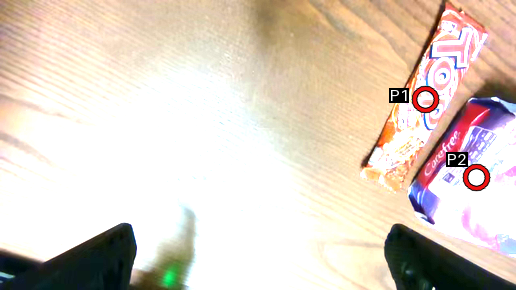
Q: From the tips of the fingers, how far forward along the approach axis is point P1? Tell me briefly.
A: Still 6.8 inches.
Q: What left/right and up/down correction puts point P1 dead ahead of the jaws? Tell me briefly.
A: 6.3 inches to the right and 0.1 inches up, roughly.
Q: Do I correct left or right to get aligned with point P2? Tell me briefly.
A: I'd say right.
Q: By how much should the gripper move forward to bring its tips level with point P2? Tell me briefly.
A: 5.0 inches.
